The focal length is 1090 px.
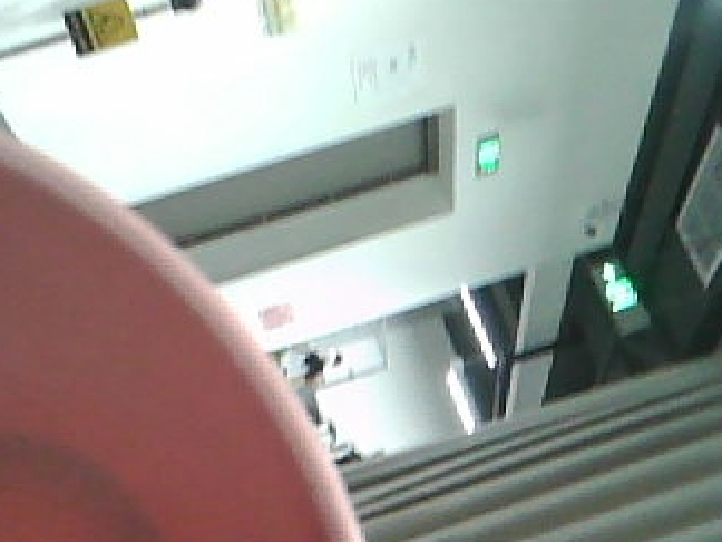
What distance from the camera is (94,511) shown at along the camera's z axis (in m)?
0.164

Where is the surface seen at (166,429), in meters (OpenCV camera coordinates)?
(-0.027, 0.022, 0.153)

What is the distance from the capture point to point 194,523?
15.5cm

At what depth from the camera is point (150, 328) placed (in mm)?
143

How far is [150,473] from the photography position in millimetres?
158

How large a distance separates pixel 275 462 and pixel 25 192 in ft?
0.149

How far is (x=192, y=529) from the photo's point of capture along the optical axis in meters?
0.156

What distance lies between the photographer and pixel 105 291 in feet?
0.466

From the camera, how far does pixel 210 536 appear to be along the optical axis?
0.154 meters

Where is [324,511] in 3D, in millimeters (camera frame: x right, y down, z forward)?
(-4, 23, 104)

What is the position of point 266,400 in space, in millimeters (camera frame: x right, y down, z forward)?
(-9, 13, 109)

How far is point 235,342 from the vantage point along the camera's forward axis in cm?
11.2

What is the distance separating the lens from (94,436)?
16.1cm
